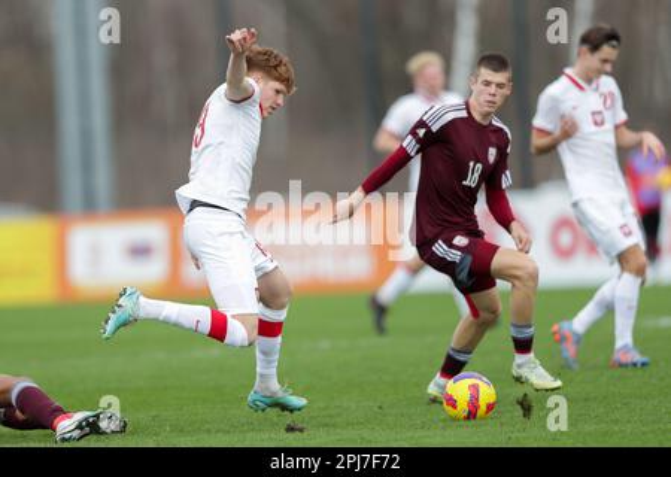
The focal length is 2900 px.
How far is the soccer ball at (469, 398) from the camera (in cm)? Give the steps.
Opposite edges: (442, 395), (497, 395)
Real span ≈ 30.2 cm
Apparent span = 497 - 442 = 55 px
Distance = focal length * real span / apparent span = 2900 * 30.2 / 55 = 1592.4 cm
